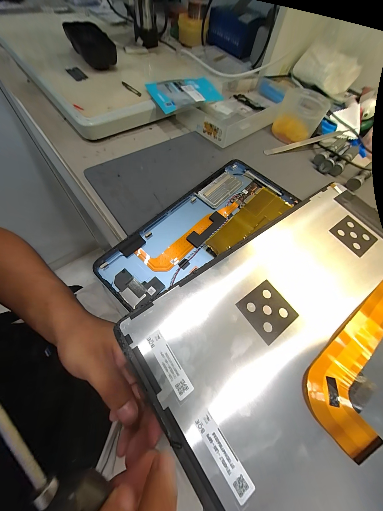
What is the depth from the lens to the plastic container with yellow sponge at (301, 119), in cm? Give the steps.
Edge pixels: (313, 90), (286, 144)
True size across the view ~ 9.3 cm
Size in the image = sqrt((313 - 286)**2 + (144 - 90)**2) = 60 px
Focal length ~ 190 px
Depth = focal length * true size / size in the image = 190 * 9.3 / 60 = 29.5 cm
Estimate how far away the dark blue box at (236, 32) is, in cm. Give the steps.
Edge pixels: (208, 17), (255, 38)
True size across the view ~ 11.4 cm
Size in the image = sqrt((255 - 208)**2 + (38 - 17)**2) = 51 px
Depth = focal length * true size / size in the image = 190 * 11.4 / 51 = 42.5 cm
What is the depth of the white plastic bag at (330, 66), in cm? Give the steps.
Edge pixels: (300, 56), (353, 83)
True size across the view ~ 10.8 cm
Size in the image = sqrt((353 - 300)**2 + (83 - 56)**2) = 59 px
Depth = focal length * true size / size in the image = 190 * 10.8 / 59 = 34.8 cm
